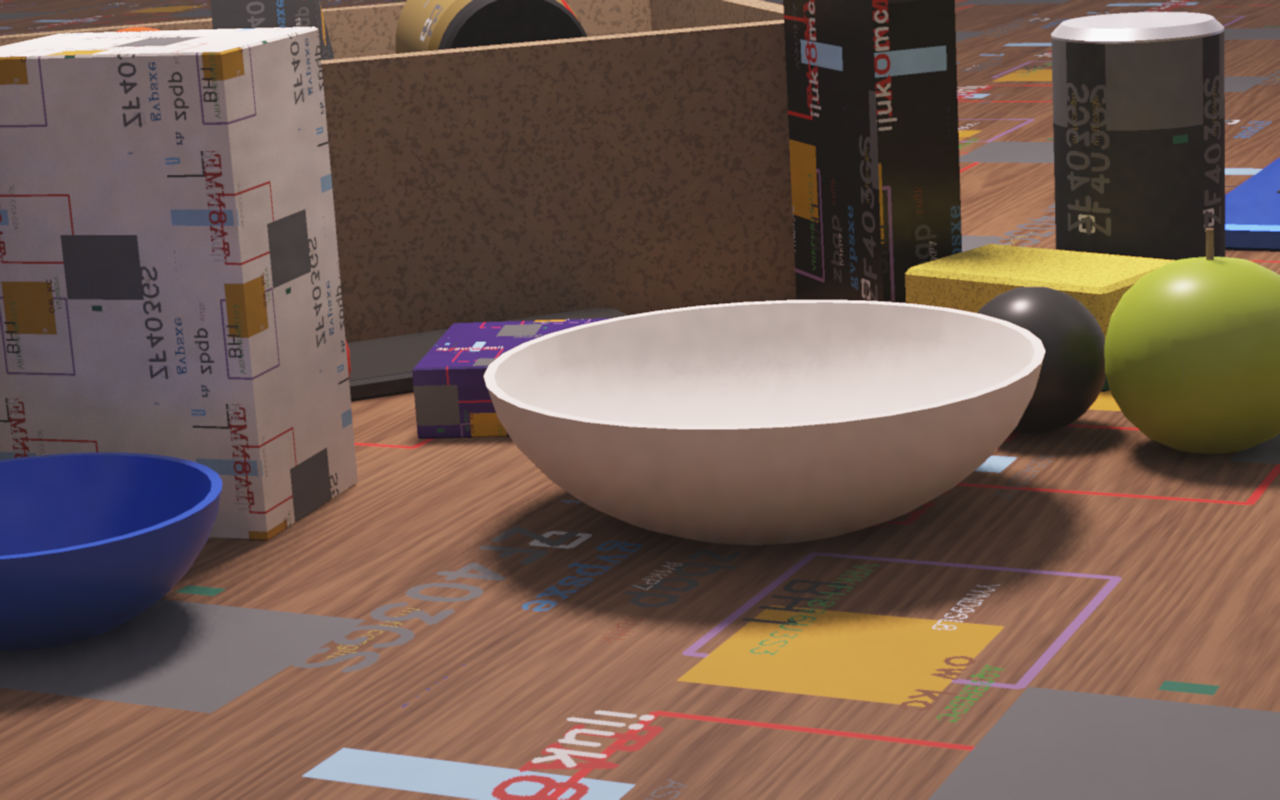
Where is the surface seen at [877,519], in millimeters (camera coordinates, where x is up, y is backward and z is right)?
(-35, -768, 70)

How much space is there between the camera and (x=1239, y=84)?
1.73 m

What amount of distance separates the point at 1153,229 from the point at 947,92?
3.75 inches

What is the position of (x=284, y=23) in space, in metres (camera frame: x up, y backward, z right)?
(0.159, -1.098, -0.150)

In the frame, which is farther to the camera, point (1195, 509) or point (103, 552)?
point (1195, 509)

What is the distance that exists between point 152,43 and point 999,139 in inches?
32.48

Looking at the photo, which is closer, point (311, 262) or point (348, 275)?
point (311, 262)

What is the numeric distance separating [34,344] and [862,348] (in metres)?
0.27

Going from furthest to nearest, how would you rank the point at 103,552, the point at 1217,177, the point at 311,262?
the point at 1217,177 > the point at 311,262 > the point at 103,552

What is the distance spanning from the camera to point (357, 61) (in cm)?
105.4

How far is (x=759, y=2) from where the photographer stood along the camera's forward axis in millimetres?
1201

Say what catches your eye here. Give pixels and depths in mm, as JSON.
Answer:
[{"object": "bowl", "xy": [766, 387], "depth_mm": 881}]

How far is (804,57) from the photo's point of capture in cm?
105.5

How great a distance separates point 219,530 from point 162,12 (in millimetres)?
2085

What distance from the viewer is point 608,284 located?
1105 mm

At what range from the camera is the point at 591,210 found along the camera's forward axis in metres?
1.10

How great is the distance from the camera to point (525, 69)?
1.07 m

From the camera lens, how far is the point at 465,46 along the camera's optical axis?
1.14 meters
